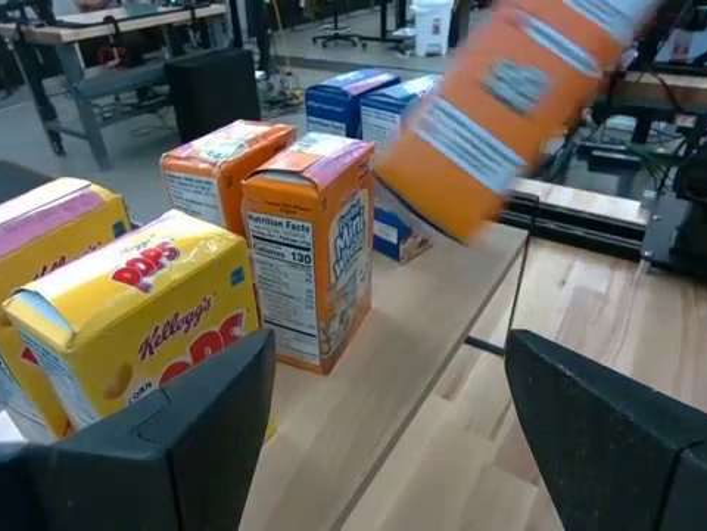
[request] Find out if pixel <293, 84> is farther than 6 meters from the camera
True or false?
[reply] false
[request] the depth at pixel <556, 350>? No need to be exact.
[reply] roughly 0.09 meters
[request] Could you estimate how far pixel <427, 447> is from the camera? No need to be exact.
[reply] roughly 0.41 meters
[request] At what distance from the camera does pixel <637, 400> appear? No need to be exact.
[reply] roughly 0.07 meters
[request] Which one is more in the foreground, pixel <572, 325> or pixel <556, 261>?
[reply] pixel <572, 325>
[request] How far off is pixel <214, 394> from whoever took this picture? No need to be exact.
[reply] roughly 0.07 meters
